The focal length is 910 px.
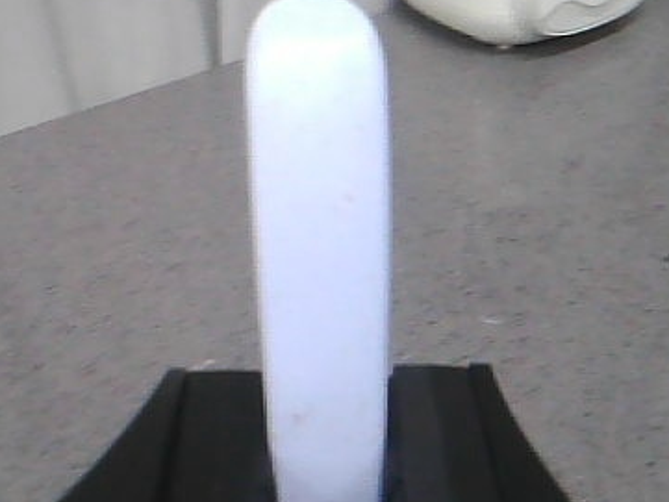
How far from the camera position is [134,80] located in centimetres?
80.2

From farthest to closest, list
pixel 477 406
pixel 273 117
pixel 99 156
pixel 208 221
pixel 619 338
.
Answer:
pixel 99 156
pixel 208 221
pixel 619 338
pixel 477 406
pixel 273 117

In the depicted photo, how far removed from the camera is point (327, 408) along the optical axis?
97 millimetres

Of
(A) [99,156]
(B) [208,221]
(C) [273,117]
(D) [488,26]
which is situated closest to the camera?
(C) [273,117]

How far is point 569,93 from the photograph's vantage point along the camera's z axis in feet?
2.47

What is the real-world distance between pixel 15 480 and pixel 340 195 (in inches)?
17.35

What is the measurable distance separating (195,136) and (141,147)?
44 mm

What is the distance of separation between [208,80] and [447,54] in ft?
0.71

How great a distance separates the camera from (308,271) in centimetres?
9.1

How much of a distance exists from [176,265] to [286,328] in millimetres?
524

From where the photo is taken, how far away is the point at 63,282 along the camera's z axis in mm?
600

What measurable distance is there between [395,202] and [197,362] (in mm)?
190

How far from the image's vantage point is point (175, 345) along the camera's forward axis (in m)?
0.55

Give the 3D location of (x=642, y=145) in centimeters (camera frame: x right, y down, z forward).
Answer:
(23.1, -7.9, 68.7)

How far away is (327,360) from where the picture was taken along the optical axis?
9.5cm

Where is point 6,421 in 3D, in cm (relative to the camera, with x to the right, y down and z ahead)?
(-18.0, 9.3, 51.0)

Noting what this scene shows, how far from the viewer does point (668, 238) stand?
59.9 cm

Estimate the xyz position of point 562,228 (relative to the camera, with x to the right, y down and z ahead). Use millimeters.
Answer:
(152, -15, 612)

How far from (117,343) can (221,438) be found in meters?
0.47

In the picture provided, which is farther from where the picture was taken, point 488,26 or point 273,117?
point 488,26

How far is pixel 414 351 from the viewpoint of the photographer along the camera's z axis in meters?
0.53

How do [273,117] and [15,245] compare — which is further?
[15,245]

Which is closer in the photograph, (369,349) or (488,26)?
(369,349)
